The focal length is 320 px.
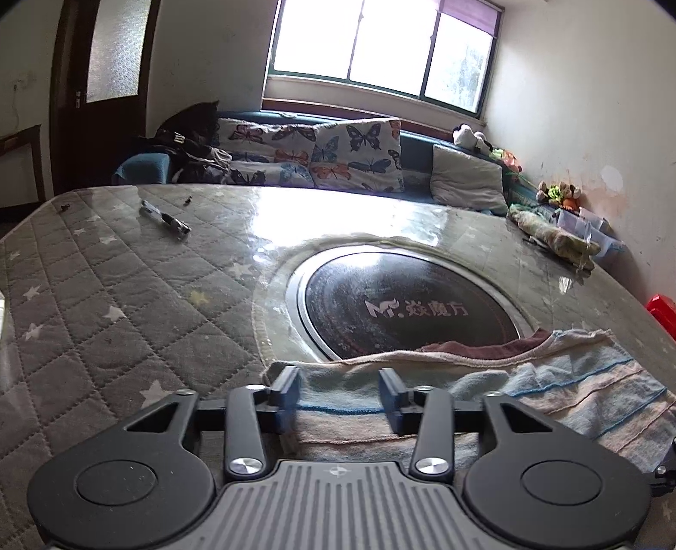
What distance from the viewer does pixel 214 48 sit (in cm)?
154.3

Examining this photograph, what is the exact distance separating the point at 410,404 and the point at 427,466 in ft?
0.142

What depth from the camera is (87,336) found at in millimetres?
196

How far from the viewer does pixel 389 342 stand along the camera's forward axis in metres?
0.263

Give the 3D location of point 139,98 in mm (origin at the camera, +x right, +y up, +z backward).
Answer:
(-1314, 1202, -1585)

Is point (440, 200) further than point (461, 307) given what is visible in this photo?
Yes

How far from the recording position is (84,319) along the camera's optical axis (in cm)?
21.0

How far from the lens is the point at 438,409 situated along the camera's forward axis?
8.6 centimetres

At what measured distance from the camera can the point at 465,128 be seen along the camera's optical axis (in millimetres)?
2126

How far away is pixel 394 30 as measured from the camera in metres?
2.266

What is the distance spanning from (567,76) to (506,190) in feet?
3.834

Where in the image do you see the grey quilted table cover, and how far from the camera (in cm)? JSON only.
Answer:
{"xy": [101, 304], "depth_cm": 22.9}

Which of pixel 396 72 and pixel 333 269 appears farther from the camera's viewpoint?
pixel 396 72

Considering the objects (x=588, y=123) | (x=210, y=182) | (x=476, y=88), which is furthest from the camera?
(x=476, y=88)

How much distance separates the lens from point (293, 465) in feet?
0.192

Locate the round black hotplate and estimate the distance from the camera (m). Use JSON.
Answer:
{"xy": [406, 313], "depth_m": 0.304}

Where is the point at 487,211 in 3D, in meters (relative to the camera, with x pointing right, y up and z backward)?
(0.990, 0.430, -1.936)

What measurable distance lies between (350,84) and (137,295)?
273.2 centimetres

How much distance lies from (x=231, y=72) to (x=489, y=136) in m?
2.389
